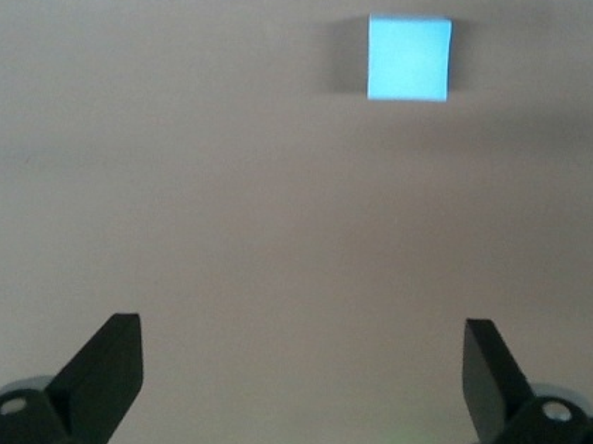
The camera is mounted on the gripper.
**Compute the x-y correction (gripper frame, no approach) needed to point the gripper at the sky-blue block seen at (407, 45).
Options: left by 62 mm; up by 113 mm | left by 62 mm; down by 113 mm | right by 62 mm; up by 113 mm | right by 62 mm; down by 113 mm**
right by 62 mm; up by 113 mm

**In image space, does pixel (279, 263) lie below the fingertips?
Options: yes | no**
no

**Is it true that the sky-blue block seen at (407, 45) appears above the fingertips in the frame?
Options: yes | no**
yes

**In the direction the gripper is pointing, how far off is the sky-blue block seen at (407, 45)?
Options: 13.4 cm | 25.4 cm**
25.4 cm

